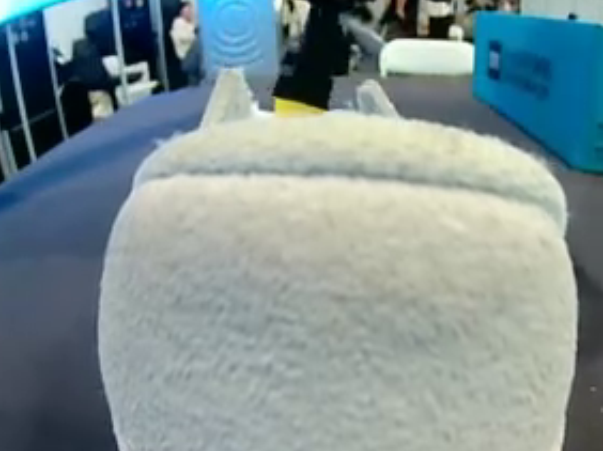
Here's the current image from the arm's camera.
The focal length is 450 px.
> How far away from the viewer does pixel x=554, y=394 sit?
49 millimeters.
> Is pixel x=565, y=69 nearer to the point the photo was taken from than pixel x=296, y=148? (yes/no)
No.
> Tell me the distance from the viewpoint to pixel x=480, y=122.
509 millimeters.
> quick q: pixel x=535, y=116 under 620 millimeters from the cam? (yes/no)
Yes.
